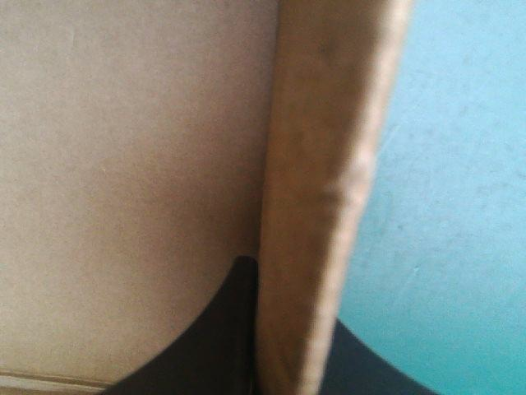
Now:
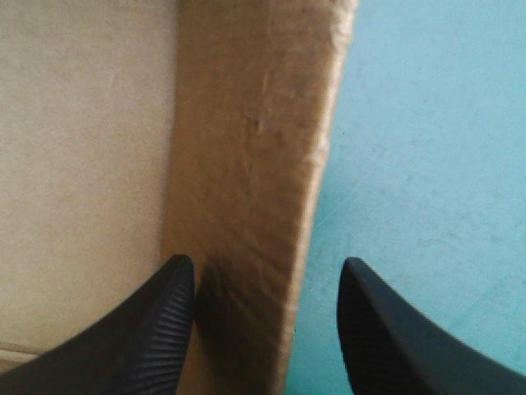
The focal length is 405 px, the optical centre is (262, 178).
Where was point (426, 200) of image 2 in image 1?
[487, 135]
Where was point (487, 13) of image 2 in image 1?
out of view
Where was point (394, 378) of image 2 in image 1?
on the gripper
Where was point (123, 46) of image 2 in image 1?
out of view
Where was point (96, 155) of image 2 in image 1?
[40, 132]
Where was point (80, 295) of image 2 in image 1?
[57, 311]
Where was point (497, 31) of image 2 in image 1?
out of view
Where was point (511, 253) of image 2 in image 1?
out of view
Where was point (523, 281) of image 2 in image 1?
out of view
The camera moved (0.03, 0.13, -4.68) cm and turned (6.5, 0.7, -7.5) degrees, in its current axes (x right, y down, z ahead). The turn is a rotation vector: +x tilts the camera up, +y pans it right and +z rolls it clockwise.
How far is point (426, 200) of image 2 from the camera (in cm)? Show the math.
Same point in image 1: (487, 135)
Lens distortion: small
Without the rotation = (487, 135) rotated by (-6.5, -0.7, 7.5) degrees = (481, 210)
Disparity in x = 481 − 426 = 55 px
Pixels from centre = 481 − 262 = 219 px
Depth = (focal length × move right − pixels from centre × move ahead) ÷ disparity = (405 × 0.03 − 219 × (-4.68)) ÷ 55 = (12.15 − (-1024.92)) ÷ 55 = 1037.07 ÷ 55 = 18.9 cm
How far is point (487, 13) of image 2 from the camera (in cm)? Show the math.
Same point in image 1: out of view, so can't triangulate
Estimated depth ≈ 18.3 cm
